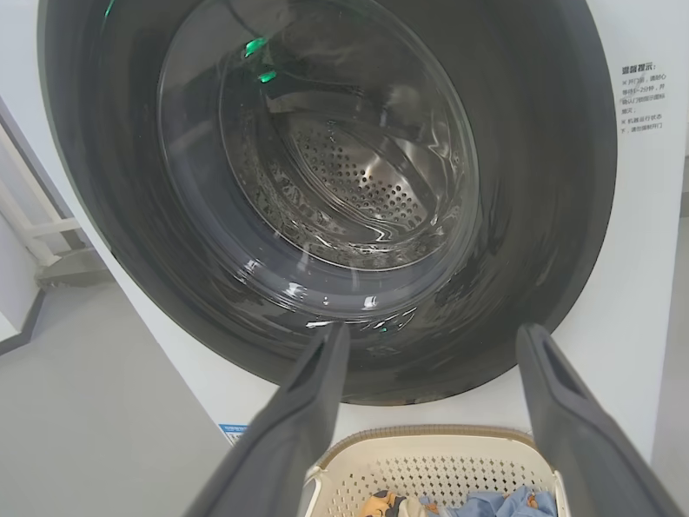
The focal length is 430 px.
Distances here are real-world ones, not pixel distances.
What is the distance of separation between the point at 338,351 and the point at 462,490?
0.53 m

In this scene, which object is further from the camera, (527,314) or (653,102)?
(527,314)

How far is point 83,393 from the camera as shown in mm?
1138

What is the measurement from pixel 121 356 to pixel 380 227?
1.06 meters

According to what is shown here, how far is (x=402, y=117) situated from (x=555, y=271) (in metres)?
0.18

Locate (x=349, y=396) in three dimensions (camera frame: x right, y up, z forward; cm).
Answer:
(0.4, -15.1, 46.2)

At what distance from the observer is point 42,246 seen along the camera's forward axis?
1934mm

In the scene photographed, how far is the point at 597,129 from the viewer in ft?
0.84

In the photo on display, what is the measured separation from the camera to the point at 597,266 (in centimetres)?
34.4

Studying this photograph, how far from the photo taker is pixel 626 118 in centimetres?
28.8

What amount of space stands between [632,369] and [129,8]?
1.739ft

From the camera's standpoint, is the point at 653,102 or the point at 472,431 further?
the point at 472,431

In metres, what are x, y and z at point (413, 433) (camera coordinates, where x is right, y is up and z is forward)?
(0.083, -0.218, 0.512)

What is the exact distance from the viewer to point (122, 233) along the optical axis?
0.47m

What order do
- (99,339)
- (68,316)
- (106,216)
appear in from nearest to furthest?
1. (106,216)
2. (99,339)
3. (68,316)

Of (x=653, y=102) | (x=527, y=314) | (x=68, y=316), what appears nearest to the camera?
(x=653, y=102)

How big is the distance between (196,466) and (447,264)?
0.63 m

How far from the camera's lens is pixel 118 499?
2.541 feet

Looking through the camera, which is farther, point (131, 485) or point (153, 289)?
point (131, 485)

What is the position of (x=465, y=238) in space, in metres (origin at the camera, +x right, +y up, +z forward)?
(0.106, 0.019, 0.372)

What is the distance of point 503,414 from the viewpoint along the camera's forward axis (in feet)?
1.52

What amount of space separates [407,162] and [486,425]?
1.046 ft

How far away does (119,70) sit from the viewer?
1.287ft
